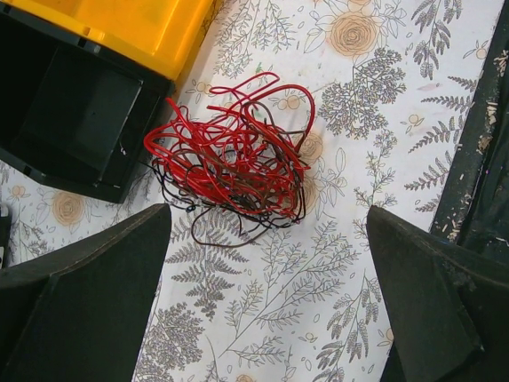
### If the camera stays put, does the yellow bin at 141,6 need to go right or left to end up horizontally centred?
Right

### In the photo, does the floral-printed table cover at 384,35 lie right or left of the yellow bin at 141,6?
Right

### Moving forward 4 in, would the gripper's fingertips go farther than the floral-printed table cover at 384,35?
Nope

